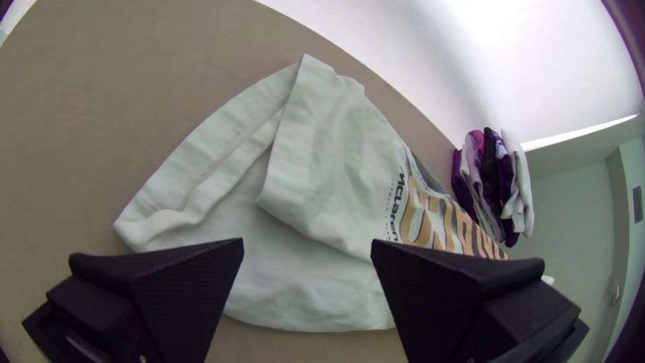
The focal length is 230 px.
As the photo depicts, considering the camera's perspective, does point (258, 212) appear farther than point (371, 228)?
No

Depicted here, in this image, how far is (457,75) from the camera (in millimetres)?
414

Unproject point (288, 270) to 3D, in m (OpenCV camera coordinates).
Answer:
(-0.014, 0.065, 0.170)

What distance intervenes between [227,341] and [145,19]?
0.295 meters

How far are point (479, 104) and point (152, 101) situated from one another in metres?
0.731

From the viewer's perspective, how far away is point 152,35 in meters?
0.142

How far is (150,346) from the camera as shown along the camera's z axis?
0.131 ft

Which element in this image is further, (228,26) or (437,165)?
(437,165)

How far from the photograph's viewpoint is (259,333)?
16.0 centimetres

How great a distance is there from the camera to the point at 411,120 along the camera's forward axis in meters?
0.411

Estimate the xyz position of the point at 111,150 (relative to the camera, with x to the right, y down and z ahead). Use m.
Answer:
(-0.137, -0.025, 0.119)

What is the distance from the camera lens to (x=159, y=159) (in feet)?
0.467

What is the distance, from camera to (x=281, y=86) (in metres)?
0.211

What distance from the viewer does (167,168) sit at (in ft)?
0.474

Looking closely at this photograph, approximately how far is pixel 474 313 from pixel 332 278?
0.155m

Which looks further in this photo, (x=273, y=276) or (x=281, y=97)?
(x=281, y=97)

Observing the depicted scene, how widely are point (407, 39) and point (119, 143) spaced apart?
0.461 metres
